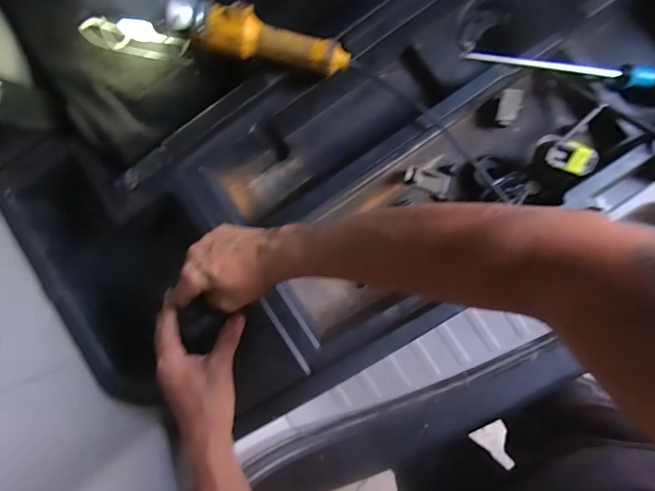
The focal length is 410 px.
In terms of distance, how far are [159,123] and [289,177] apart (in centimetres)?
17.5

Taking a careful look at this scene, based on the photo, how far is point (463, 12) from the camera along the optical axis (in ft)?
1.765

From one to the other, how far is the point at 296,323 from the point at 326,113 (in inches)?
11.01

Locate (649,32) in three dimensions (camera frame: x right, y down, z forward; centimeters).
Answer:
(39.3, -25.9, 52.1)

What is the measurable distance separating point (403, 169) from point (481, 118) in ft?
0.400

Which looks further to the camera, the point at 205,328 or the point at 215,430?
the point at 205,328

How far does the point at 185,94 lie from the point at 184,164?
0.089 metres

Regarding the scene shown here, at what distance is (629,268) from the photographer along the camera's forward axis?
20.2 cm

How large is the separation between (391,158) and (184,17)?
0.905ft

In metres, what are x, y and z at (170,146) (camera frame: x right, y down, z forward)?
(-0.189, -0.118, 0.491)

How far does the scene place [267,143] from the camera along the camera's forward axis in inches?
21.28

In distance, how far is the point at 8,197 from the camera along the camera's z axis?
0.512 m

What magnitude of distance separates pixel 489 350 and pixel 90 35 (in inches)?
24.23

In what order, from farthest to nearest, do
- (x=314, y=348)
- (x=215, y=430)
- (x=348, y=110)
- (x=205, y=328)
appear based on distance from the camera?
(x=348, y=110), (x=314, y=348), (x=205, y=328), (x=215, y=430)

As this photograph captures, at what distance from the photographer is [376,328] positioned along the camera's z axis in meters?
0.487

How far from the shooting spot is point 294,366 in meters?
0.478

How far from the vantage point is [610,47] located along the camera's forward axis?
546 mm

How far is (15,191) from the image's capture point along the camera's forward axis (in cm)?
51.5

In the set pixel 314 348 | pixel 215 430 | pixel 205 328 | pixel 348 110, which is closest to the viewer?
pixel 215 430

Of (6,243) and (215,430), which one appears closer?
(215,430)

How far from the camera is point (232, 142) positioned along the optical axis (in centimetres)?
51.0

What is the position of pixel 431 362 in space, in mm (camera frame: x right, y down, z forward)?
(133, 152, 531)

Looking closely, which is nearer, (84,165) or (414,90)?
(84,165)
